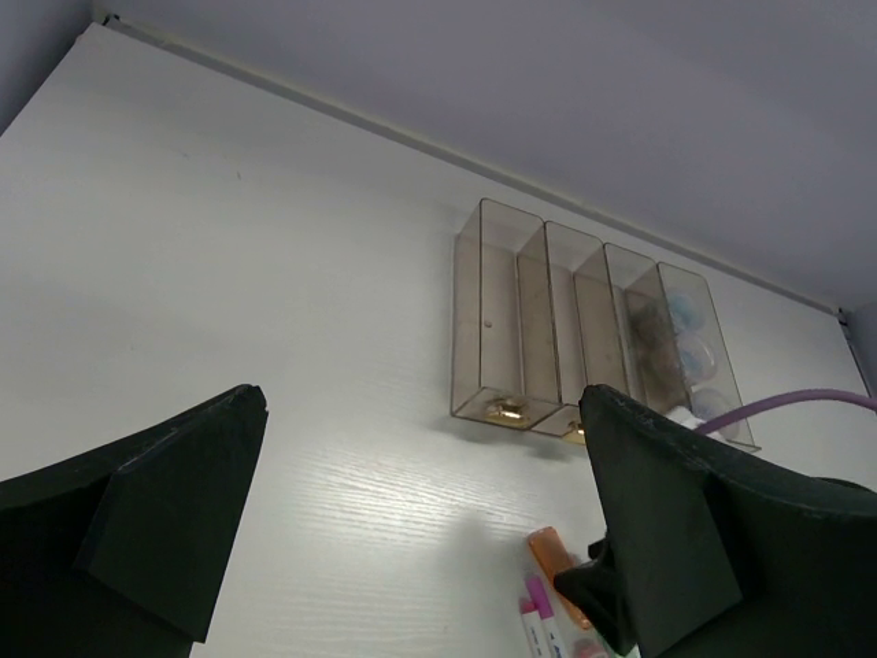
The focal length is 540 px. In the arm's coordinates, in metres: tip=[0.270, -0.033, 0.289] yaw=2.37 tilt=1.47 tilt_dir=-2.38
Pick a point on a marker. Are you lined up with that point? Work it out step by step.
Marker: pixel (535, 583)
Where the gripper would land if lowered vertically: (277, 564)
Error right in the picture ≈ 0.205 m
Error up in the picture ≈ -0.001 m
Picture right, in the arm's axes = (cos(yaw), sin(yaw)) = (cos(2.37), sin(2.37)) = (-0.717, 0.697)
Picture up, in the arm's axes = (-sin(yaw), cos(yaw)) = (-0.697, -0.717)
Move = error right · picture right + error up · picture up = 0.205 · (-0.717, 0.697) + (-0.001) · (-0.697, -0.717) = (-0.146, 0.144) m
Target = tip + move = (0.270, -0.033) + (-0.146, 0.144) = (0.124, 0.111) m
Distance to move = √((-0.146)² + 0.144²) = 0.205 m
Lined up (within 0.02 m)? 0.205 ≥ 0.02, so no
